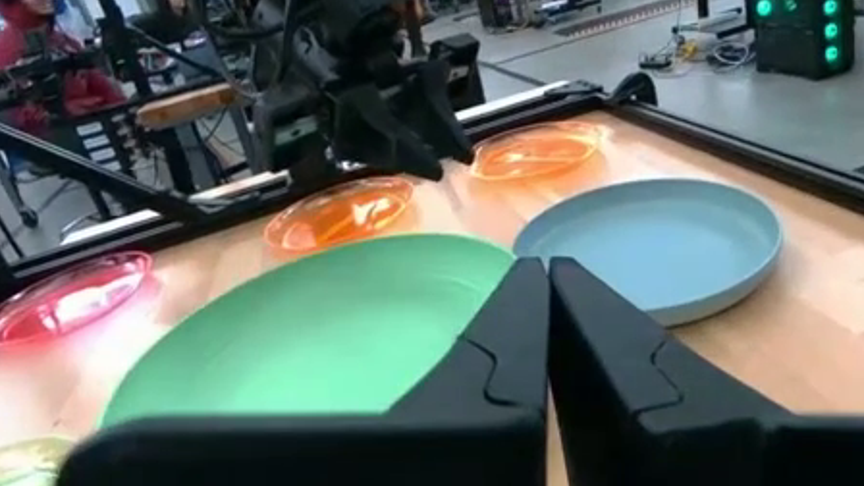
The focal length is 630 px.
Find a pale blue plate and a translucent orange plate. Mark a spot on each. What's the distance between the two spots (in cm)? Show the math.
Pale blue plate: pixel (677, 238), depth ~ 46.4 cm
Translucent orange plate: pixel (540, 151), depth ~ 69.9 cm
Difference in the image plane ~ 11.3 cm
Depth difference = 69.9 - 46.4 = 23.5 cm
Straight-line distance = sqrt(difference in the image plane**2 + depth difference**2) = sqrt(11.3**2 + 23.5**2) = 26.1 cm
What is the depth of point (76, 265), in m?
0.694
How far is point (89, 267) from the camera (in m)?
0.677
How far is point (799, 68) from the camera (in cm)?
352.2
